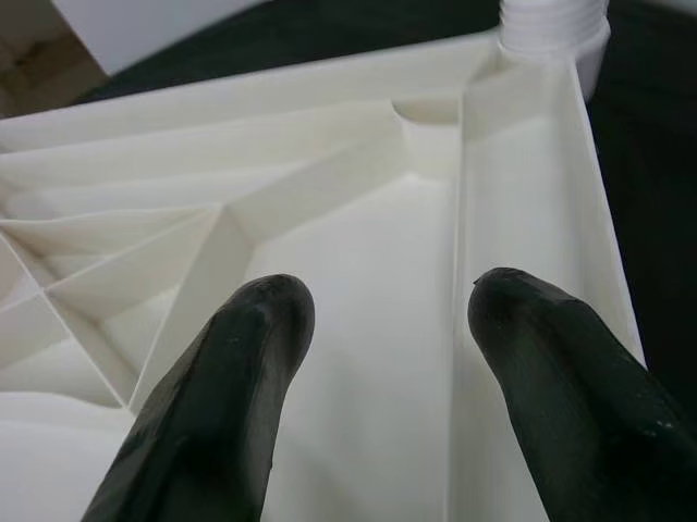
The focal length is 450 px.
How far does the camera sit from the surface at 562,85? Around 19.6 centimeters.
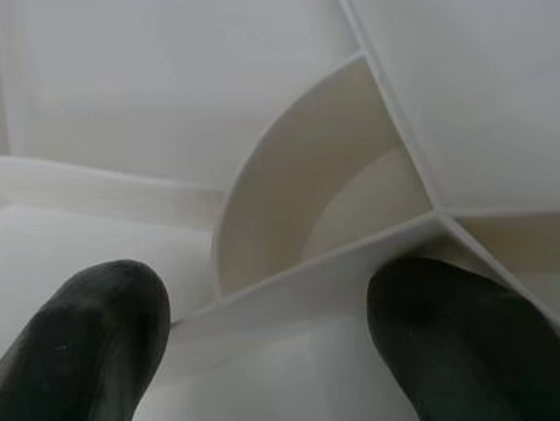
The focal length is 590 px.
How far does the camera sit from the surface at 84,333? Around 7.0 centimeters.
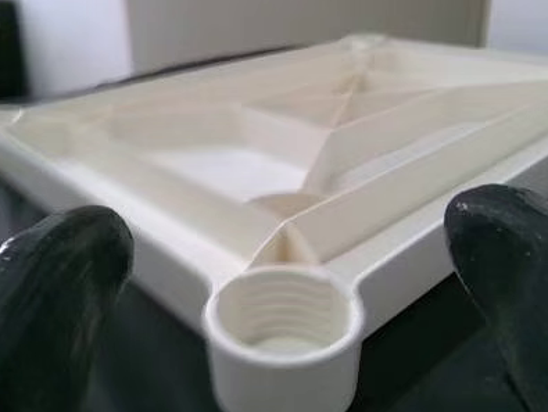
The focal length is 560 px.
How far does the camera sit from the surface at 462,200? Around 10.1 centimeters.
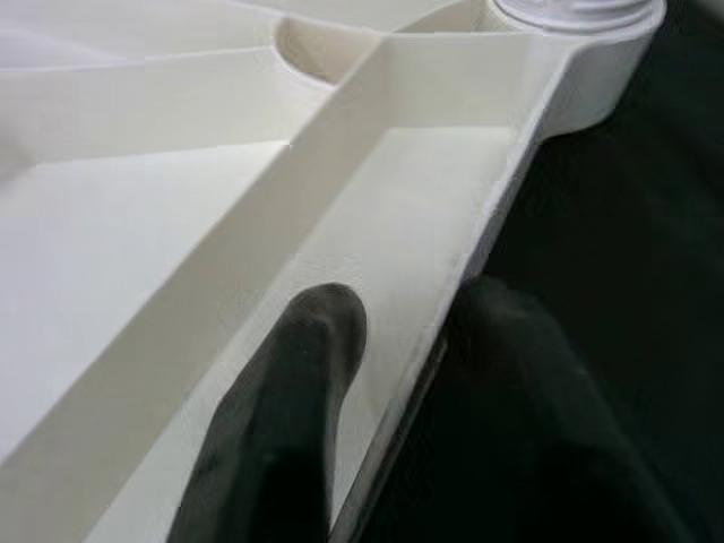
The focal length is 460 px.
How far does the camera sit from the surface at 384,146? Around 17.8 centimeters.
